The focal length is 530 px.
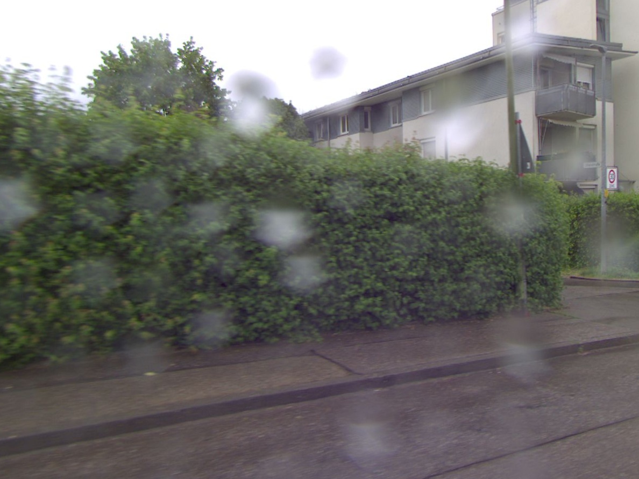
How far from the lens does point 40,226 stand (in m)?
5.06

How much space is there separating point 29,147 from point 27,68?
955 millimetres

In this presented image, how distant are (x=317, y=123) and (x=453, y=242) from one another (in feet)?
108

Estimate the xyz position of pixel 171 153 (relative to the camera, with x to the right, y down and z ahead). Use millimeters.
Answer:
(-1506, -850, 5552)

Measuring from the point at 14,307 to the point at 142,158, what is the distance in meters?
1.70

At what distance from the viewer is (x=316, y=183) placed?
6.24 m

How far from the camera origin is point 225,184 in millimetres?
5807

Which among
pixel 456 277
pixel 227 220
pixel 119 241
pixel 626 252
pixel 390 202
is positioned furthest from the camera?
pixel 626 252

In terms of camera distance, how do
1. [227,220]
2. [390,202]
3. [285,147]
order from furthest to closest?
[390,202]
[285,147]
[227,220]

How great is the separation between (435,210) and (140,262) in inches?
143

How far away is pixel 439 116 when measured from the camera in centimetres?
2667

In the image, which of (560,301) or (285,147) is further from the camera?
(560,301)

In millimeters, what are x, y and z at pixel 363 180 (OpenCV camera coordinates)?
(547, -708, 6519)

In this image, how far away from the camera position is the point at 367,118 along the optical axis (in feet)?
112

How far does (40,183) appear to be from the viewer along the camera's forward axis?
197 inches

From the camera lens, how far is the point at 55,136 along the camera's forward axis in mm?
5000

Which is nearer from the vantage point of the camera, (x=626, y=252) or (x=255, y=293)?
(x=255, y=293)

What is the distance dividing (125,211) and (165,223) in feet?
1.30

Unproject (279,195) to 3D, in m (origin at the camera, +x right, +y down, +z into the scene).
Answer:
(-0.43, -0.46, 5.93)

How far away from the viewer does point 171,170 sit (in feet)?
18.1

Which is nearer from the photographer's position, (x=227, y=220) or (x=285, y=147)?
(x=227, y=220)

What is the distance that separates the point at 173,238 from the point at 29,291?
4.33 feet

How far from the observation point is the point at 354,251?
6549mm
